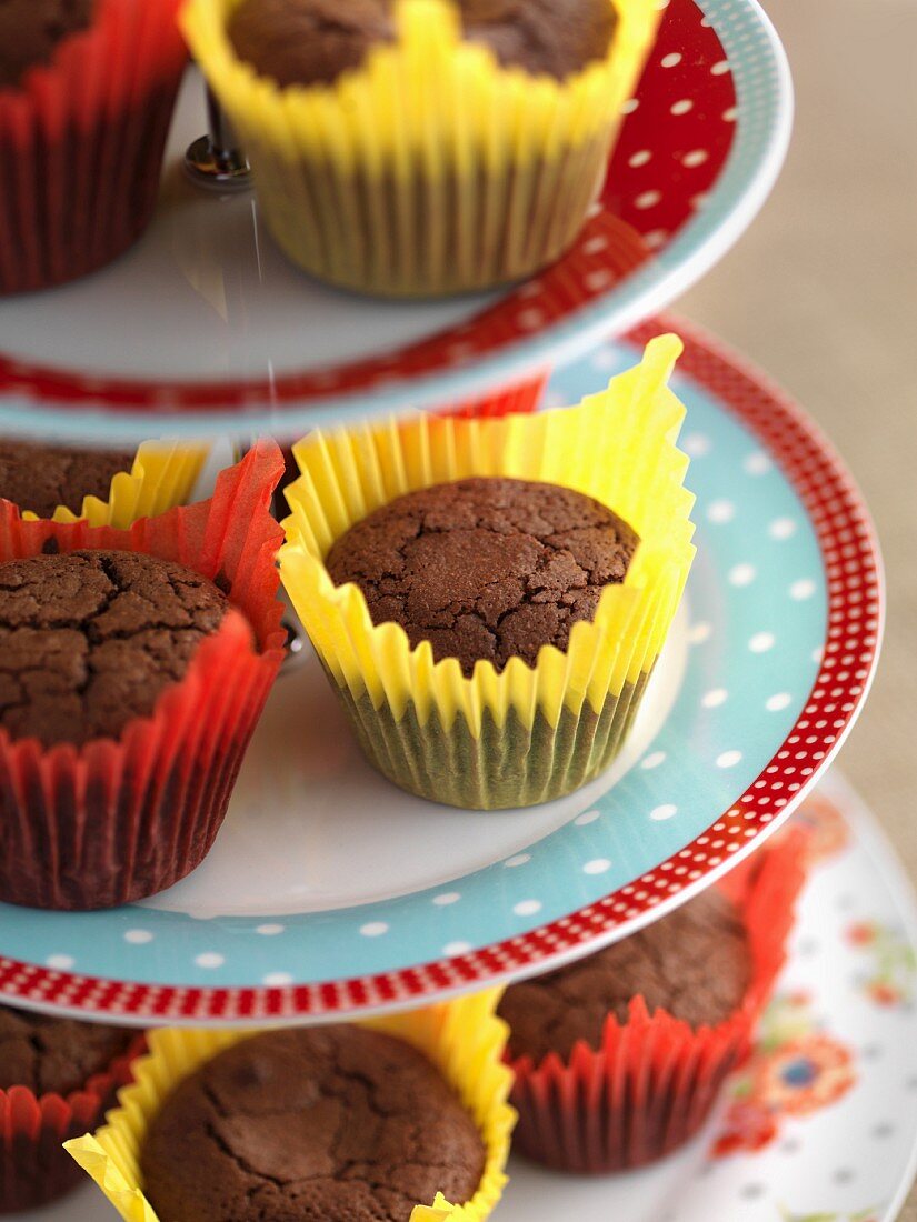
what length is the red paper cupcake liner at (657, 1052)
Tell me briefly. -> At its longest, the red paper cupcake liner at (657, 1052) measures roughly 85 mm.
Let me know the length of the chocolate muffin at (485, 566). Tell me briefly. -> Physically, the chocolate muffin at (485, 566) is about 53 mm in length.
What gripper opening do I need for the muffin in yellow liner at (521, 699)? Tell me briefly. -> Edge to edge, the muffin in yellow liner at (521, 699) spans 72 mm.
